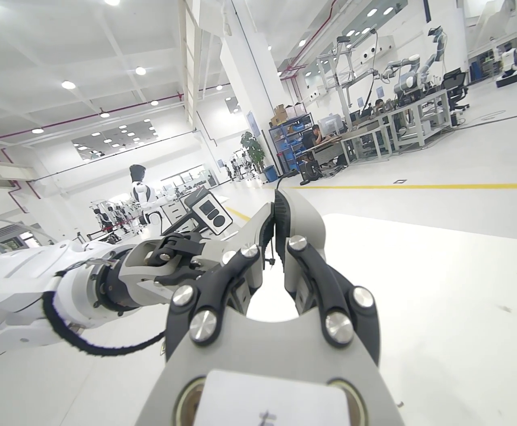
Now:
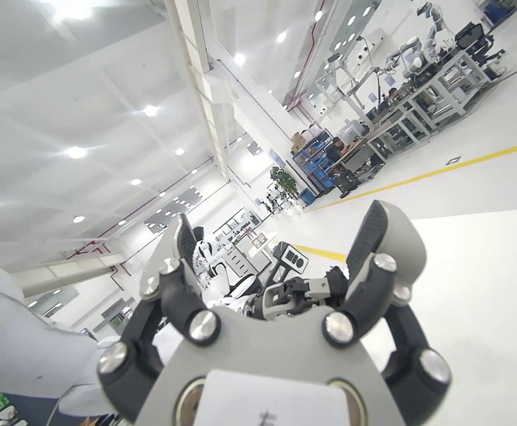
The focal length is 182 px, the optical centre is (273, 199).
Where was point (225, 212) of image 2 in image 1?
[181, 162]
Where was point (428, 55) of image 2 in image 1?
[419, 80]
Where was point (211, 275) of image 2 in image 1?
[143, 222]
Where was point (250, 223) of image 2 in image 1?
[206, 183]
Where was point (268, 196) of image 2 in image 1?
[232, 161]
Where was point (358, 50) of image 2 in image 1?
[367, 46]
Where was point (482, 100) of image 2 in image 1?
[439, 140]
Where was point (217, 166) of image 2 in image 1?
[185, 108]
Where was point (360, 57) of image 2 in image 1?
[365, 56]
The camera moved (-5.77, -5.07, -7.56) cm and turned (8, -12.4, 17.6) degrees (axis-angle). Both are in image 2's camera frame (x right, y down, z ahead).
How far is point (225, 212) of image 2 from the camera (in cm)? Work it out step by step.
Match in image 1: (181, 162)
Lens distortion: small
With the camera's turn undone = (181, 162) rotated by (-8, 12.4, -17.6) degrees = (224, 211)
Disparity in x = 224 - 225 = -1 px, too small to triangulate
Depth by eye ≈ 746.6 cm
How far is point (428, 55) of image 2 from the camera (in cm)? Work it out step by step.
Match in image 1: (419, 80)
Lens distortion: small
With the camera's turn undone = (419, 80) rotated by (-8, 12.4, -17.6) degrees = (429, 48)
Disparity in y = 48 - 55 = -7 px, too small to triangulate
Depth by eye ≈ 299.0 cm
